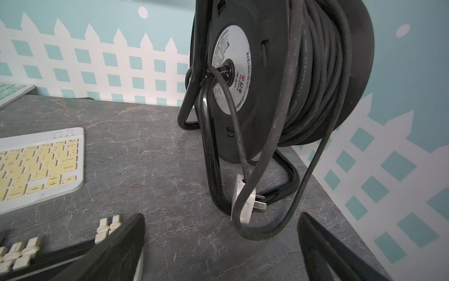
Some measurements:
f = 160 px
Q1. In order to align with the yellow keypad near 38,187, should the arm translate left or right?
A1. Left, that's it.

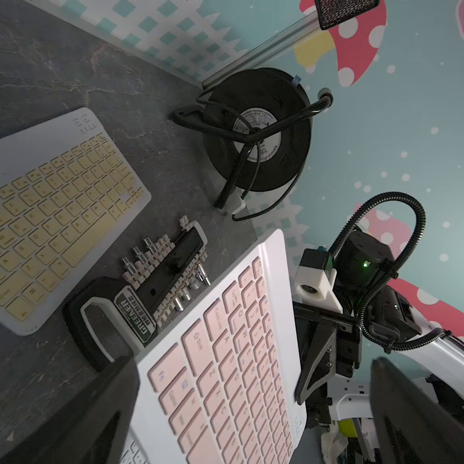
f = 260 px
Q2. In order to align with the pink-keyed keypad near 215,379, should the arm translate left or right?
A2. Left, that's it.

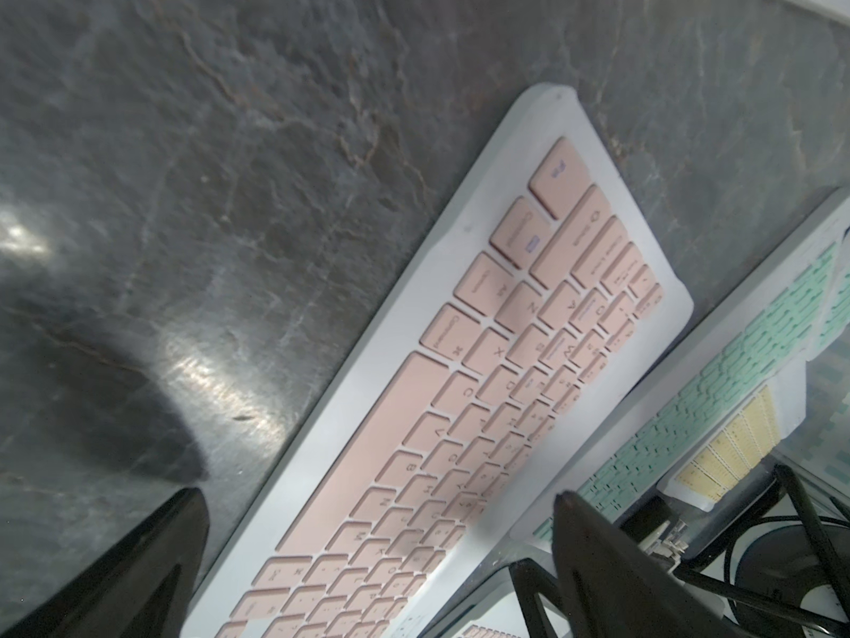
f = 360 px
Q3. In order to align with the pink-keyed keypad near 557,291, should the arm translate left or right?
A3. Right, that's it.

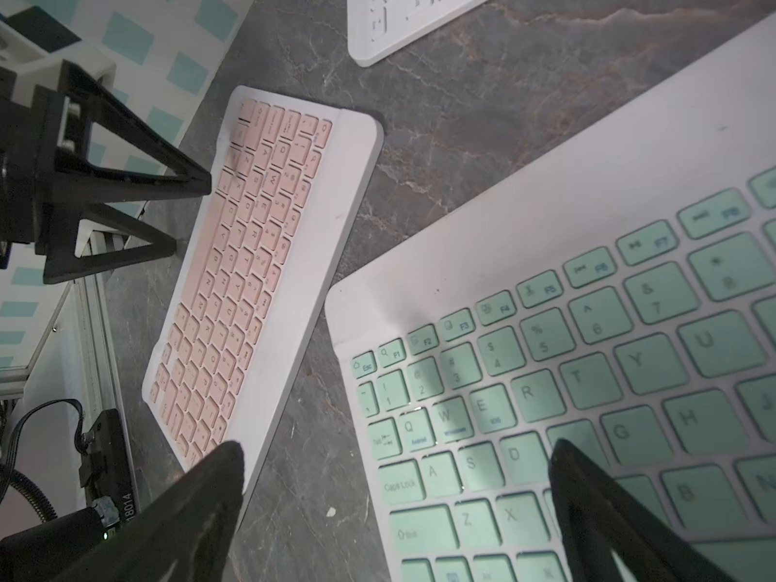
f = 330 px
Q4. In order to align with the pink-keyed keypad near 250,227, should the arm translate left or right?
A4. Left, that's it.

